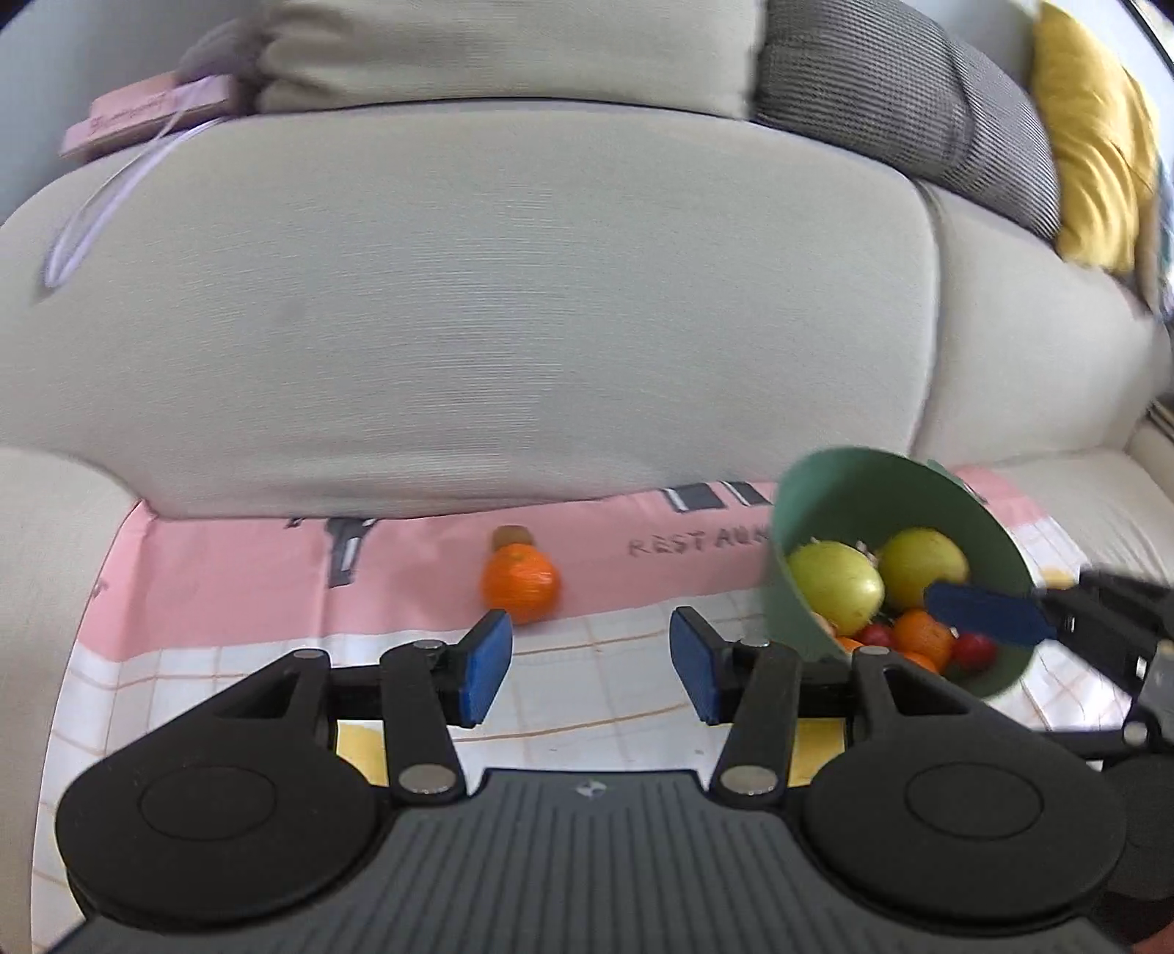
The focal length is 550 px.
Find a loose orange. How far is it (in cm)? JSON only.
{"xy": [519, 584], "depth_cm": 29.1}
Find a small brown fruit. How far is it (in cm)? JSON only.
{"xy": [507, 536], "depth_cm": 33.6}
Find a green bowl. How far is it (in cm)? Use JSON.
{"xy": [844, 514], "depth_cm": 36.1}
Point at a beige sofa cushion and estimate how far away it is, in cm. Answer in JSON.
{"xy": [478, 309], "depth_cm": 34.3}
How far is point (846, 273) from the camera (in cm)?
40.0
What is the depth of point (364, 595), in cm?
30.8
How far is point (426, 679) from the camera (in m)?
0.091
